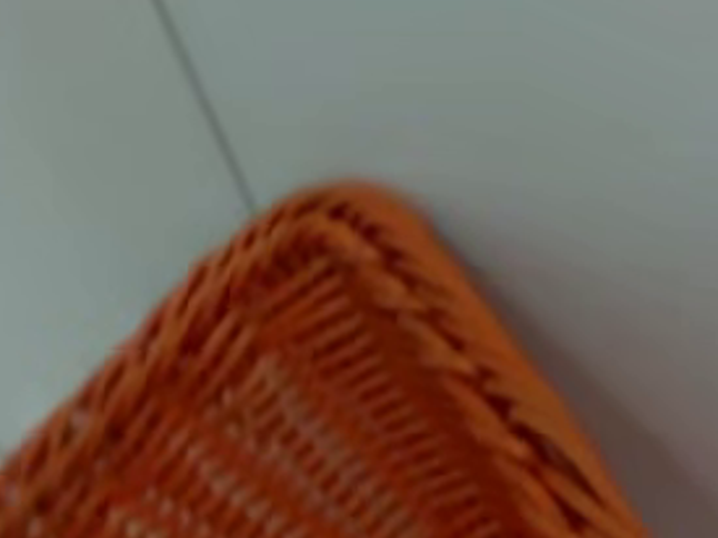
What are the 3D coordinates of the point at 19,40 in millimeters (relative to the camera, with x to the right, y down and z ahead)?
(-80, -54, 374)

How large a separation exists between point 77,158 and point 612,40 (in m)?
0.177

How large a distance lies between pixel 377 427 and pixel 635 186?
0.118 metres

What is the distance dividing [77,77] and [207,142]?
3.9 centimetres

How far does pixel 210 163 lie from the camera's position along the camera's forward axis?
359 mm

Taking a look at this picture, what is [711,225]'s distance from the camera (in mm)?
273

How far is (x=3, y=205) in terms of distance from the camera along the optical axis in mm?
438

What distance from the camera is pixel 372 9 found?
0.289 m

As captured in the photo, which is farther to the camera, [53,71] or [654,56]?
[53,71]

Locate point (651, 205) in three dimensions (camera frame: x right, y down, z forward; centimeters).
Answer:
(5.2, -1.1, 27.9)

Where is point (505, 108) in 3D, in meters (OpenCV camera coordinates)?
(0.026, -0.029, 0.285)

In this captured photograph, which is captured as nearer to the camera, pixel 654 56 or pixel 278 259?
pixel 654 56

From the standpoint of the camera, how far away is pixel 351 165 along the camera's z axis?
1.069 feet

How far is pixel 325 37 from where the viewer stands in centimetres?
30.2

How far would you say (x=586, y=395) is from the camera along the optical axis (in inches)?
12.94

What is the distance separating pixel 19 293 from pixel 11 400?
72mm

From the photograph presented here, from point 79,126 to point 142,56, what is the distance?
4.5 cm

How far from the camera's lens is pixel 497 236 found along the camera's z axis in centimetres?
31.1

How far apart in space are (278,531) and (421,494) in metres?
0.038

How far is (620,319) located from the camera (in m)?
0.305
